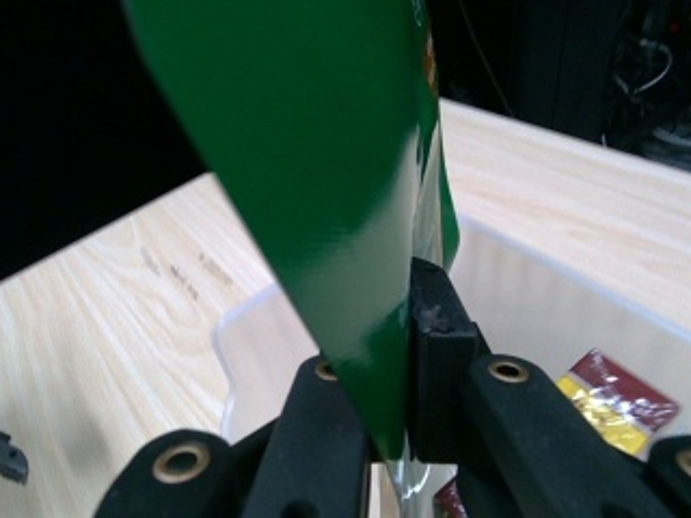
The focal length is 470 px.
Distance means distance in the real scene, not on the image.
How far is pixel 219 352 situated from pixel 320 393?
14.7 cm

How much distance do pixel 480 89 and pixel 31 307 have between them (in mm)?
1245

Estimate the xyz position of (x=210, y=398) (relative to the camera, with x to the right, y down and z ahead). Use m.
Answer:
(-0.081, 0.084, 0.282)

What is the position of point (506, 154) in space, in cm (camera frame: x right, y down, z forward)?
(14.4, -9.4, 41.8)

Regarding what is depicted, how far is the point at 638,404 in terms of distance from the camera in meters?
0.110

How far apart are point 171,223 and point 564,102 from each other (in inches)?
44.28

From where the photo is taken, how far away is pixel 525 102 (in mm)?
1264

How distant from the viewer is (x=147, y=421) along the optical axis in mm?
278

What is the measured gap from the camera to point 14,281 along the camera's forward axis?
0.404 m

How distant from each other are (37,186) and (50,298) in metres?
0.450

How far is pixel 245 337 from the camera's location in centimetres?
21.0

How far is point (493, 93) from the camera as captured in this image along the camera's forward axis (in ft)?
4.267

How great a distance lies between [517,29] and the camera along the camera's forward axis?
3.860ft

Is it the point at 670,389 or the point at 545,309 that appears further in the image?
the point at 545,309

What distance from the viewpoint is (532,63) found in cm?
120.0

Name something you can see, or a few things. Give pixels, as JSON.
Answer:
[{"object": "bag", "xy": [322, 162]}]

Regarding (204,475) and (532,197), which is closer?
(204,475)

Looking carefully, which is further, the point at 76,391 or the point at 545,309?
the point at 76,391
